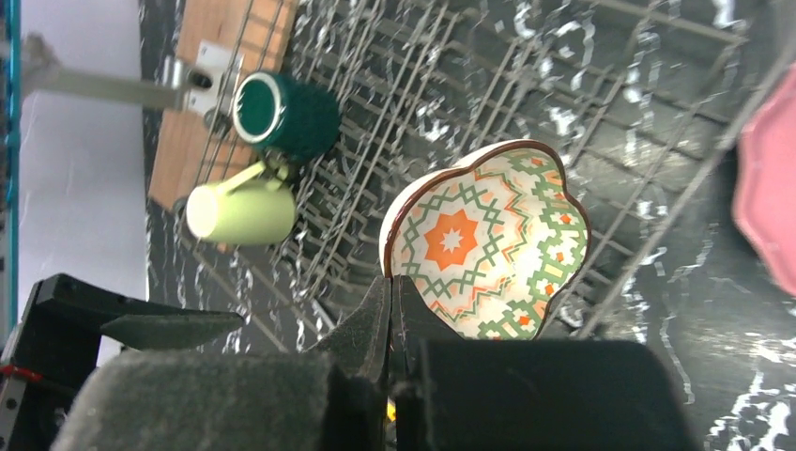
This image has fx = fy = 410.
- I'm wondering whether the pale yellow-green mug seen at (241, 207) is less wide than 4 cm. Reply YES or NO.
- NO.
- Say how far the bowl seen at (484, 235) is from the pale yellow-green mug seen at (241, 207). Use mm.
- approx 355 mm
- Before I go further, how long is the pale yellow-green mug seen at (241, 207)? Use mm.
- Around 122 mm, longest side.
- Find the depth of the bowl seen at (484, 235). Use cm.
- I'd estimate 16.9 cm.
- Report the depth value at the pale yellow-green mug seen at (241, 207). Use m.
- It's 0.453 m away.
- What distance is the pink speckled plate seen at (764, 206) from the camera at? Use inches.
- Maybe 9.9 in.
